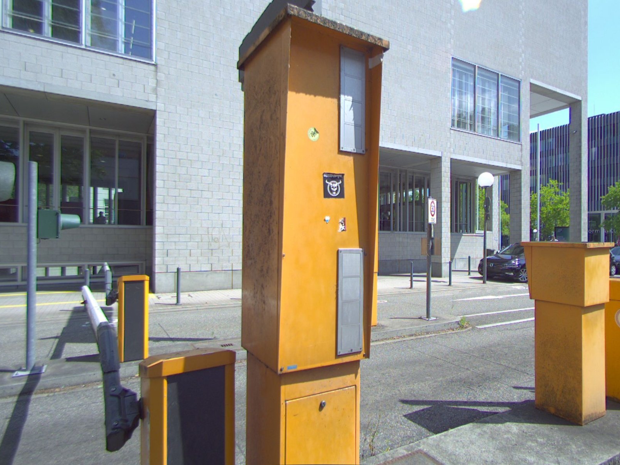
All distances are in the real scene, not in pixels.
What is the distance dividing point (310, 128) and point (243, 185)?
0.34m

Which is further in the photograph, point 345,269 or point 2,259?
point 2,259

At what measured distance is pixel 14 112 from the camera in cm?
1115

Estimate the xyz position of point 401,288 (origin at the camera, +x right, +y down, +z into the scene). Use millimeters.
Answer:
(2765, 1634, 11451)

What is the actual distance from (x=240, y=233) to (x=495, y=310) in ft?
25.0

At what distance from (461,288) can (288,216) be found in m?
11.5

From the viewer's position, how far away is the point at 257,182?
4.74ft

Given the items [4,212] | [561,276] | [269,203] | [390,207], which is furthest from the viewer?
[390,207]

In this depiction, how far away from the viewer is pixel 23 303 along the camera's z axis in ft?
26.7

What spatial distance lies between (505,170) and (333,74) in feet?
67.9

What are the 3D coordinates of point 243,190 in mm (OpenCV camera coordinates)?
(-247, -153, 1450)

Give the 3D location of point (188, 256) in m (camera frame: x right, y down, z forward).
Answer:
(-3.41, 0.65, 10.80)

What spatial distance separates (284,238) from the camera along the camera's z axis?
149 centimetres

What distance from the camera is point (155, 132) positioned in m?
10.4

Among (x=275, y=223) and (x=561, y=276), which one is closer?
(x=275, y=223)

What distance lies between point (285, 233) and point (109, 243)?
12.4 metres

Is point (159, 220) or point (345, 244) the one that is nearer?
point (345, 244)

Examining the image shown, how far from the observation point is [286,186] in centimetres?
149

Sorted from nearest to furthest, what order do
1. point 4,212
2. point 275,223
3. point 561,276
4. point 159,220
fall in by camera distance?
point 275,223, point 561,276, point 159,220, point 4,212

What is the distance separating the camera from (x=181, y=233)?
10.7m

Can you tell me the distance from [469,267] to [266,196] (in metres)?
18.9

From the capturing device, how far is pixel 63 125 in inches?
474

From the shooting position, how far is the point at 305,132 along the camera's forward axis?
151 centimetres
